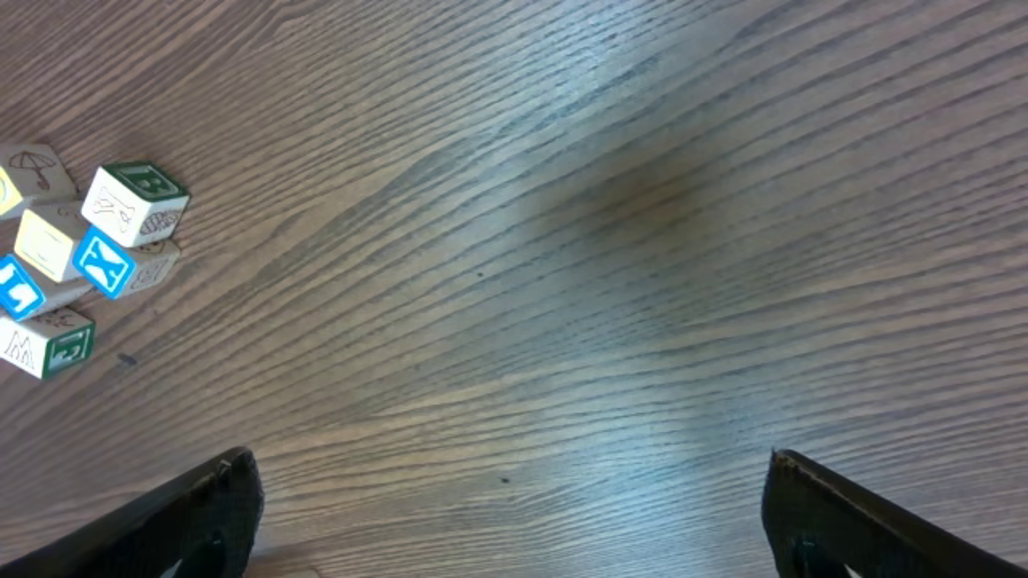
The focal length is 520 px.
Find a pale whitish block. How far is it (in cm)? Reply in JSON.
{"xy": [52, 232], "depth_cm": 26.7}
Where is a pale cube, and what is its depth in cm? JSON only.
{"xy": [137, 199], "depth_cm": 25.2}
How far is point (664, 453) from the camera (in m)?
0.272
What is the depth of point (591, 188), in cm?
23.7
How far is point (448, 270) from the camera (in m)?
0.263
